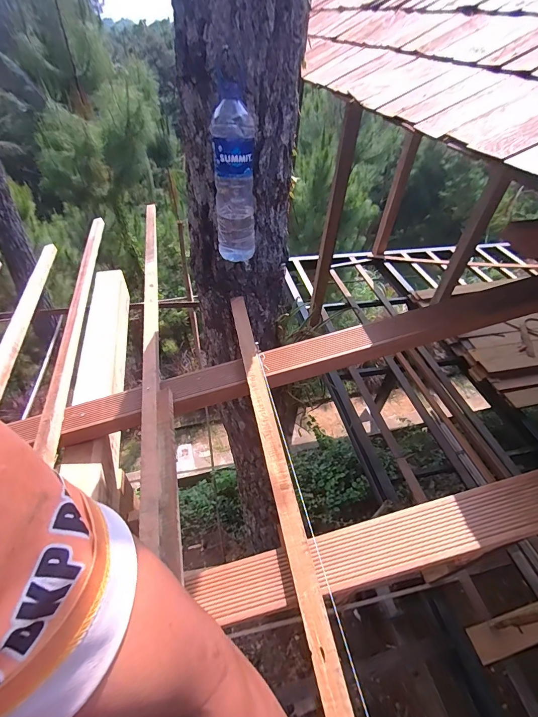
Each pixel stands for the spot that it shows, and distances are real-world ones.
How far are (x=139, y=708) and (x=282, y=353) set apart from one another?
582 mm

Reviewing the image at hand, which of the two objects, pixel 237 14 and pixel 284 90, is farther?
pixel 284 90

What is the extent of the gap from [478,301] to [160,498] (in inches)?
29.07

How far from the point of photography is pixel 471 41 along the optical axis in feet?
2.715

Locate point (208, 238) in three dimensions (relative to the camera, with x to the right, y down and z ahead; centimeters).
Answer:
(-15.3, -30.5, 84.5)

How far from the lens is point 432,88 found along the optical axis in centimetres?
75.5

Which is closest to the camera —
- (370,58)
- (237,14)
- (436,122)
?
(237,14)

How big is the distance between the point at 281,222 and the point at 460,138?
42.6 centimetres

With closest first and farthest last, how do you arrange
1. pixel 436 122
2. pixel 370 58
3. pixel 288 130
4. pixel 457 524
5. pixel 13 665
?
pixel 13 665 < pixel 457 524 < pixel 436 122 < pixel 288 130 < pixel 370 58

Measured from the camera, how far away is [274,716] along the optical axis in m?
0.245

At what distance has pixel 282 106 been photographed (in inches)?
26.81

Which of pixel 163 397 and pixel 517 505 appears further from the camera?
pixel 163 397

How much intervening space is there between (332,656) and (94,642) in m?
0.327

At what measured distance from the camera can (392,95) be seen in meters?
0.820

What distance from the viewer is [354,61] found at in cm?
111.3

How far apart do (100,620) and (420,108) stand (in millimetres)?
948

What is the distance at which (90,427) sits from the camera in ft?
2.232

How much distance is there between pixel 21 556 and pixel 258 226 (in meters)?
0.782

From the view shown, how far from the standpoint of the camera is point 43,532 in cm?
16.0

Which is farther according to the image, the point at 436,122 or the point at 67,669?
the point at 436,122

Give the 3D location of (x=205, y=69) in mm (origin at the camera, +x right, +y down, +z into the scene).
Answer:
(-117, -537, 620)

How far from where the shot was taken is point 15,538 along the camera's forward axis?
0.474ft

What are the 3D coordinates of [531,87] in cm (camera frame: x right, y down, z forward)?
(47.0, -48.7, 59.9)
